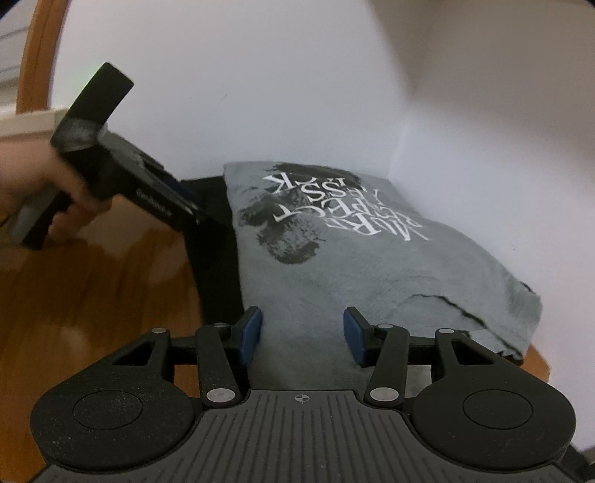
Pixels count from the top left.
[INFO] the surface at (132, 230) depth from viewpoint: 261 millimeters.
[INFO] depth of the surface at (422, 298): 184 millimeters.
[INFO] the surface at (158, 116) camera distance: 326 millimeters.
